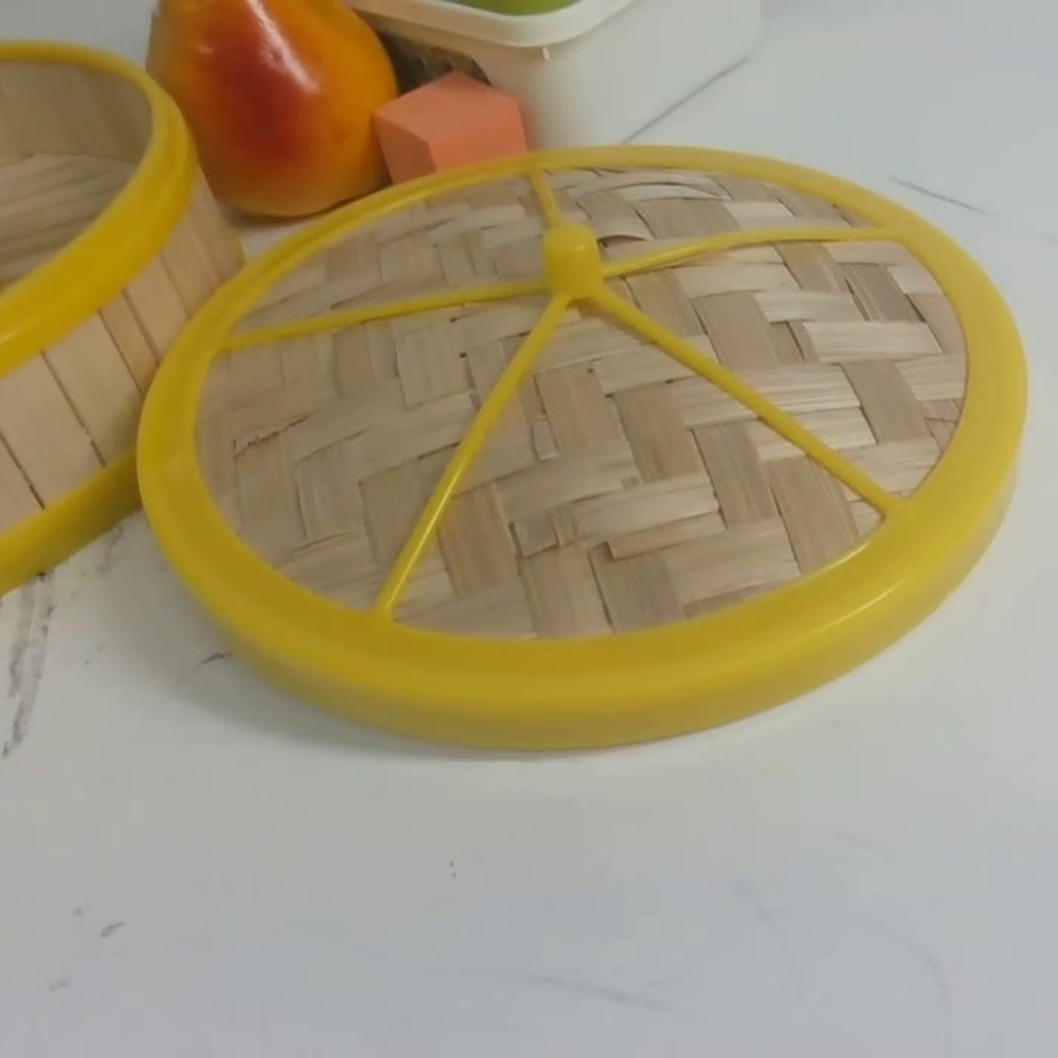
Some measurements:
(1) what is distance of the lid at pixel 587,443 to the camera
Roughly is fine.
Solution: Close to 30 centimetres.
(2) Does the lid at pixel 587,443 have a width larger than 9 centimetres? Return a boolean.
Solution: true
